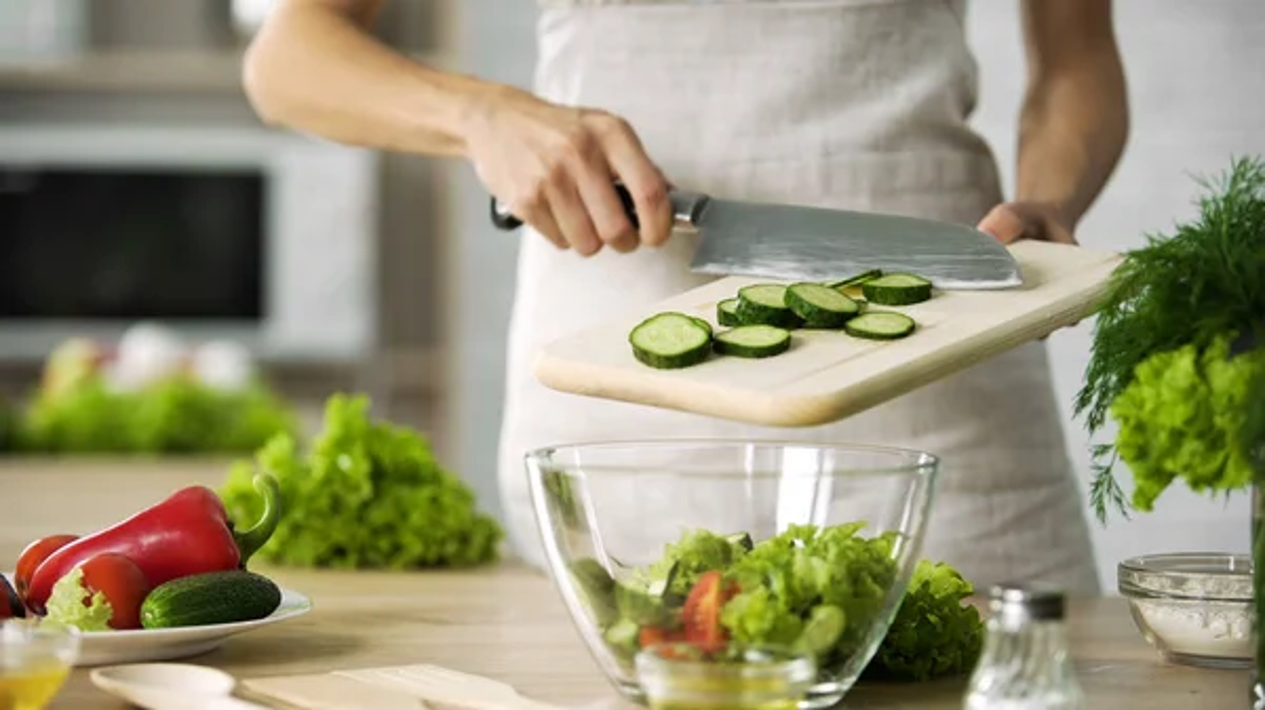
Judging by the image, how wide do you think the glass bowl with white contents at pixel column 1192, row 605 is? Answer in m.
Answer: 0.09 m.
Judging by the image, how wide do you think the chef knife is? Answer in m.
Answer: 0.04 m.
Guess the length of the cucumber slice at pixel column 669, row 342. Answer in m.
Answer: 0.05 m.
